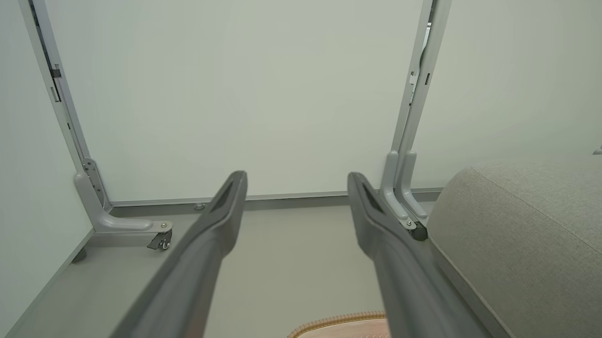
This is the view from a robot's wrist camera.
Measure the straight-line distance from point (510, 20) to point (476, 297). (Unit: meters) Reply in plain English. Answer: The distance of point (510, 20) from point (476, 297) is about 0.778 m.
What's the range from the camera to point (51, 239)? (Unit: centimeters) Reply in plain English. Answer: From the viewpoint of this photo, point (51, 239) is 51.3 cm away.
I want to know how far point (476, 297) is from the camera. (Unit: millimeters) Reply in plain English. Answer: From the viewpoint of this photo, point (476, 297) is 540 mm away.
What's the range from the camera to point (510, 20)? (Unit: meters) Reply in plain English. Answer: The depth of point (510, 20) is 0.731 m.
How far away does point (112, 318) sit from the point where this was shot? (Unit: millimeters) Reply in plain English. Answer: Seen from the camera, point (112, 318) lies at a depth of 542 mm.
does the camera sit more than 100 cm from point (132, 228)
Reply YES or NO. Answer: NO
